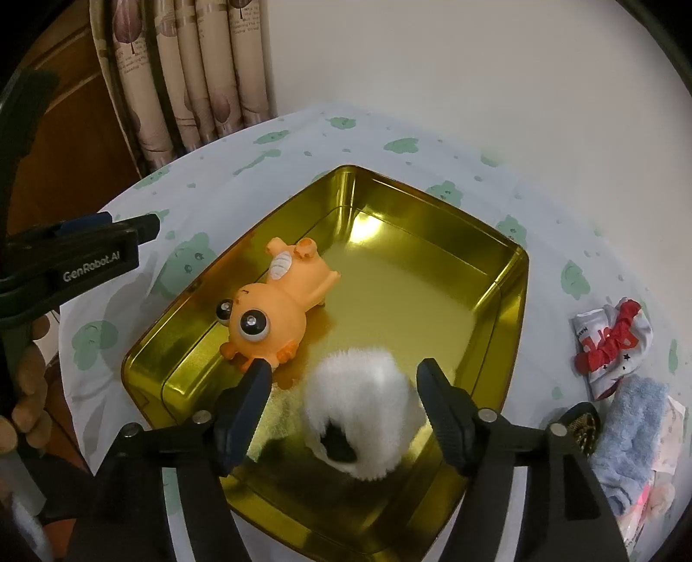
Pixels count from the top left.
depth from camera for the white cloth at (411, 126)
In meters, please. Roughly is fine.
0.40 m or so.
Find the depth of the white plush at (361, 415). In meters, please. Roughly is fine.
The camera is 0.11 m from the white plush at (361, 415).
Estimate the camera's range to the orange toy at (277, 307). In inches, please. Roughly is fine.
Maybe 5 in.
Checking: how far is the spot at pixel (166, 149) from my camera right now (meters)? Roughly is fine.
The camera is 0.50 m from the spot at pixel (166, 149).
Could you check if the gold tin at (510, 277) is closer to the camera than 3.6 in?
nope
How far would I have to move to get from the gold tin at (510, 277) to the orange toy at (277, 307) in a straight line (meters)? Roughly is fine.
About 0.18 m.
